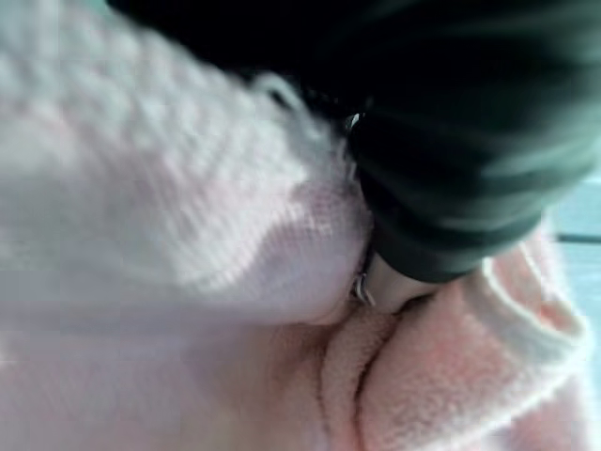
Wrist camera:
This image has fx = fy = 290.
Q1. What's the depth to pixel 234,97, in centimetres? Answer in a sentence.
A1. Measured from the camera, pixel 234,97 is 8.2 centimetres away.

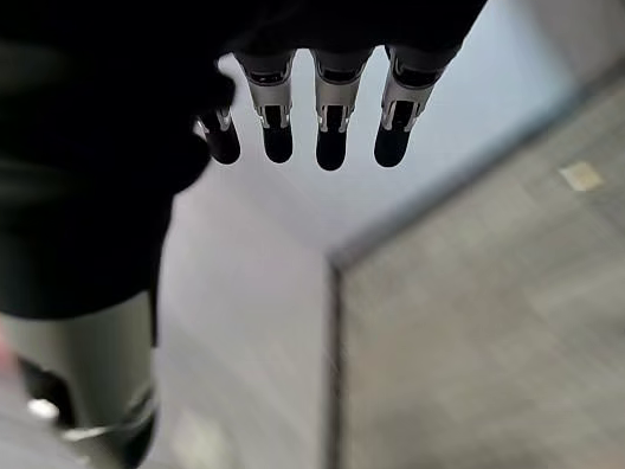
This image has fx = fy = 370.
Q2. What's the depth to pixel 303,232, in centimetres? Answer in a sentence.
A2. Measured from the camera, pixel 303,232 is 138.5 centimetres away.

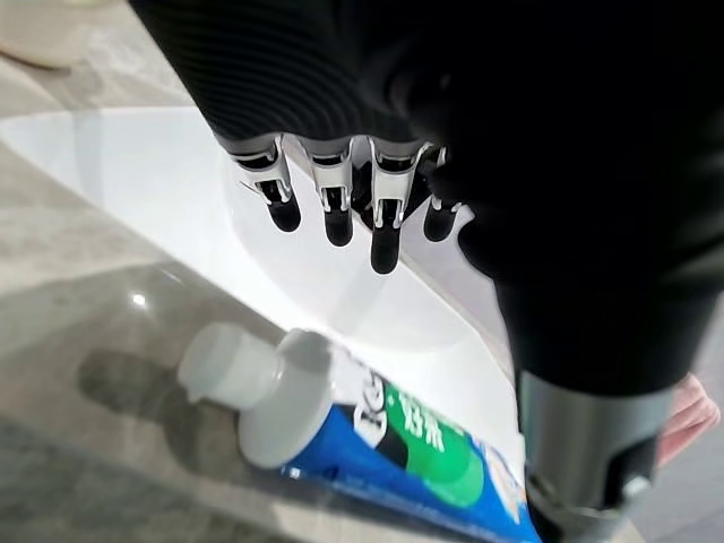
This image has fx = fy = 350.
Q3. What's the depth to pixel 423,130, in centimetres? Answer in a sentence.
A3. Measured from the camera, pixel 423,130 is 6.3 centimetres away.

